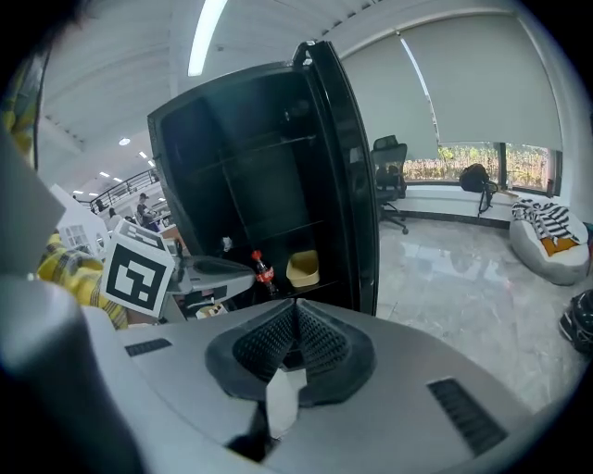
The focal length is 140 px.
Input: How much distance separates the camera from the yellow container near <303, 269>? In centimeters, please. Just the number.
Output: 51.2
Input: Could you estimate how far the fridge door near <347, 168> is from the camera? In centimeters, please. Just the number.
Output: 22.2
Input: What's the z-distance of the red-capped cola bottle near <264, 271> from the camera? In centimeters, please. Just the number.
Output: 41.0
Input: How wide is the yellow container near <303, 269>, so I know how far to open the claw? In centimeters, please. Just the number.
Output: 11.5
